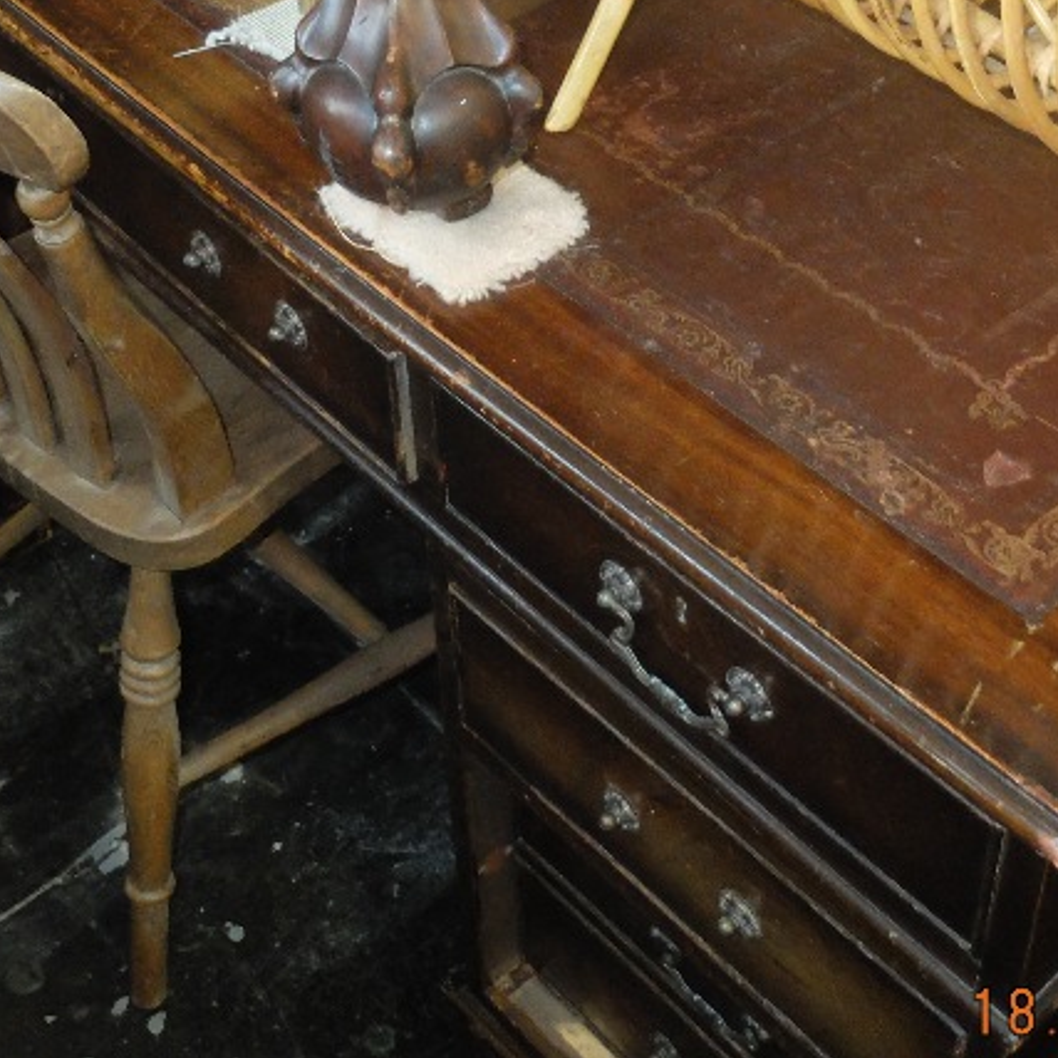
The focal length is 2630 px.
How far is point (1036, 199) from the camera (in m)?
1.259
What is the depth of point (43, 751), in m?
1.885
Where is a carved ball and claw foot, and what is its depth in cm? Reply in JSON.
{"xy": [410, 97], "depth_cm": 122.1}
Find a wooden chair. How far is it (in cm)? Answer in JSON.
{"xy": [26, 358], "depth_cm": 151.5}
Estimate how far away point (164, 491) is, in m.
1.545
